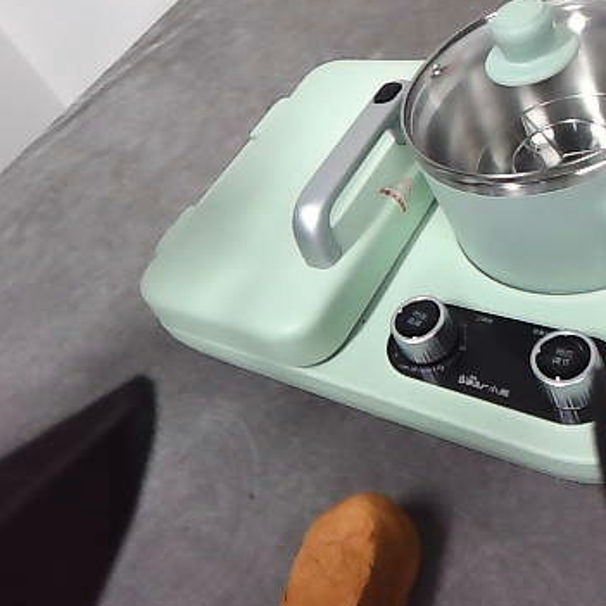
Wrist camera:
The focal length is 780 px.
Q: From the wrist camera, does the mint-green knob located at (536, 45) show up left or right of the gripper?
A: right
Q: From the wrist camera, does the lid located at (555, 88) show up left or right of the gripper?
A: right
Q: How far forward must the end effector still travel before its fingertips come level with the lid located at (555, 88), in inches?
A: ~12.2 in
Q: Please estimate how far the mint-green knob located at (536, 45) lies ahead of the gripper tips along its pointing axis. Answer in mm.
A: ~281 mm
